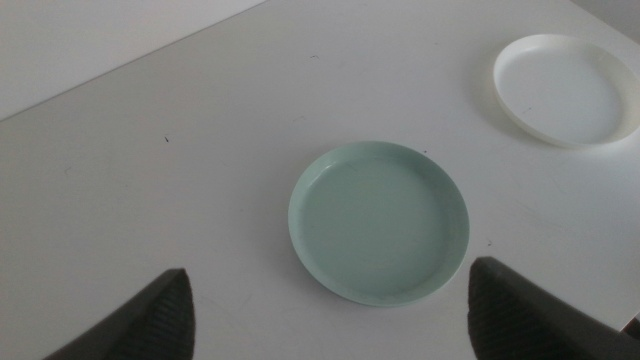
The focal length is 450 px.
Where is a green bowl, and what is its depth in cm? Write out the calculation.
Pixel: (378, 222)
Edges: (288, 224), (468, 224)
Apparent size = 468 - 288 = 180 px
Physical size: about 18.9 cm
Depth = focal length * physical size / apparent size = 450 * 18.9 / 180 = 47.2 cm
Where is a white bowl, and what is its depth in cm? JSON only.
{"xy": [565, 89], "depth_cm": 61.9}
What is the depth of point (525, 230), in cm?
49.7
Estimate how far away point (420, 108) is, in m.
0.614
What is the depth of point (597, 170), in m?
0.538
